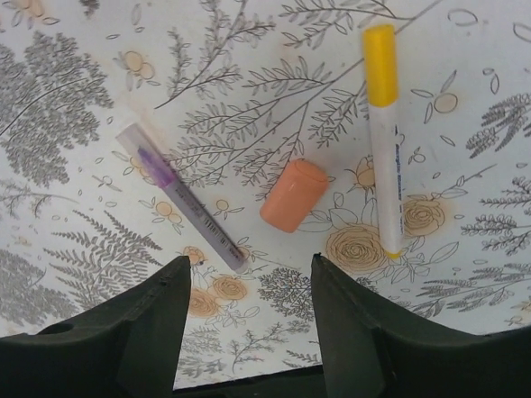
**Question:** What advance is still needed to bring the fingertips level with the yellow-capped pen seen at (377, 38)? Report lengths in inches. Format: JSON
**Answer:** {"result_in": 2.5}

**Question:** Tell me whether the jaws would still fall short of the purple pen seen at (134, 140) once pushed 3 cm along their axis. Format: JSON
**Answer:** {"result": true}

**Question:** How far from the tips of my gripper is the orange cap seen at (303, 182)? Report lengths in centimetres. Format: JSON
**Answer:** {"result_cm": 5.4}

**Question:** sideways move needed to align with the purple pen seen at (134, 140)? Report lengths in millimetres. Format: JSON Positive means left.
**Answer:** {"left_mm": 66}

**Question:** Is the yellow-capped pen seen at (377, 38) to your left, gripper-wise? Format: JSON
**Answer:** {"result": false}

